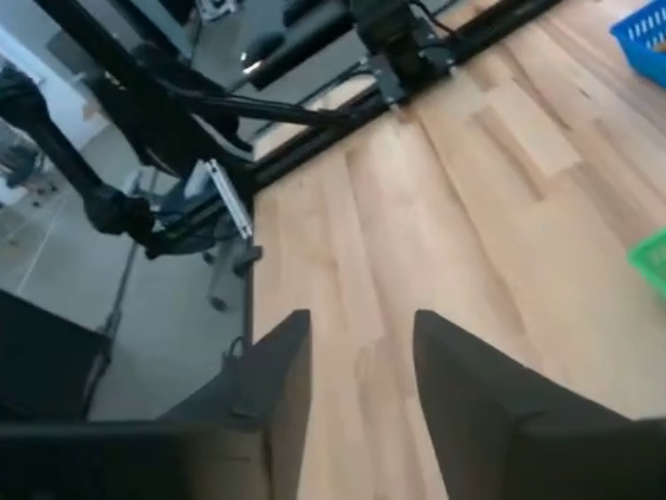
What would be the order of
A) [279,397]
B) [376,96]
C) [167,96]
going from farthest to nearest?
[376,96], [167,96], [279,397]

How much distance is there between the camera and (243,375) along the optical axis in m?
0.07

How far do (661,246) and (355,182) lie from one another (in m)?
0.43

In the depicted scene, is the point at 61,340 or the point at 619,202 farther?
the point at 61,340

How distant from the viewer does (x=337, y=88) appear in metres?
0.92

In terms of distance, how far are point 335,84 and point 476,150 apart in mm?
449

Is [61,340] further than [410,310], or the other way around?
[61,340]

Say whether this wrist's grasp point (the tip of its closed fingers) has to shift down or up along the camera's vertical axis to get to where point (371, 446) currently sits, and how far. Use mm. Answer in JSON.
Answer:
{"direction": "down", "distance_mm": 176}

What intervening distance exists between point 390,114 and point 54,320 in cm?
237.7

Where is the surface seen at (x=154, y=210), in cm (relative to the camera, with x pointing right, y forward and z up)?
(-37.6, 93.8, 8.3)

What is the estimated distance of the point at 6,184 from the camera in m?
4.86

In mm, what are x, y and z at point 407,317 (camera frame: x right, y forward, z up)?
(83, 509, -76)

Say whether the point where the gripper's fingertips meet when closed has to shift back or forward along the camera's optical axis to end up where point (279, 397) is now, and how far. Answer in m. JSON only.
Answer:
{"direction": "back", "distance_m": 0.046}

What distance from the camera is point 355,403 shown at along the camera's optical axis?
482mm

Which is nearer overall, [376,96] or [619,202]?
[619,202]

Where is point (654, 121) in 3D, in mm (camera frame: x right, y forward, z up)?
(339, 477, 135)

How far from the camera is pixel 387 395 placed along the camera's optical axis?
1.532 ft

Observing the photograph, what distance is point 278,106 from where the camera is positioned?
750mm

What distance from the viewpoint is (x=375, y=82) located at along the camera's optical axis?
81.3 centimetres

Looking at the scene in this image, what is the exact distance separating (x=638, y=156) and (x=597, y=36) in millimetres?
230

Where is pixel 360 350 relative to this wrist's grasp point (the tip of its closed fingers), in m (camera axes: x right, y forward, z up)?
(0.023, 0.410, -0.097)

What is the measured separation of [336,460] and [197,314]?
2.00 metres

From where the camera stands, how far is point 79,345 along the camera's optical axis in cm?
246.8

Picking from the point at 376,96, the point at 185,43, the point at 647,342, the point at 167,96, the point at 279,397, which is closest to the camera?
the point at 279,397

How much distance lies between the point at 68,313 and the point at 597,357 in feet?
11.71

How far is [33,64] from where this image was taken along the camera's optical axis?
179.52 inches

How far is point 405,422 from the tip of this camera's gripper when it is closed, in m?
0.37
